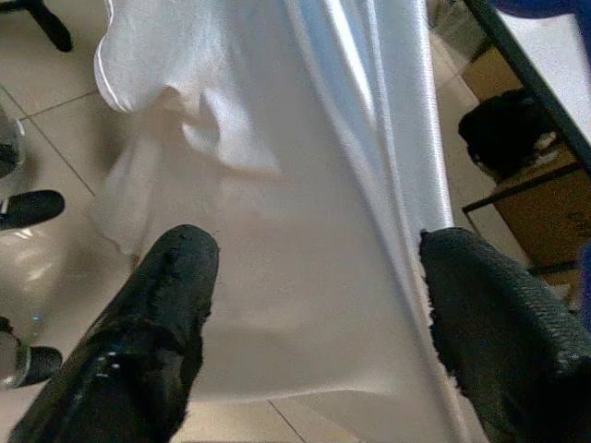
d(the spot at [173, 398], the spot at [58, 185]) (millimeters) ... 868
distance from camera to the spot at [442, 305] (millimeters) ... 87
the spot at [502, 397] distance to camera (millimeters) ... 64
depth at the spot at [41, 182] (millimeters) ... 768
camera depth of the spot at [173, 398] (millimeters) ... 65
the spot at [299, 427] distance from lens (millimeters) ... 859
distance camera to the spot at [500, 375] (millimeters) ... 64
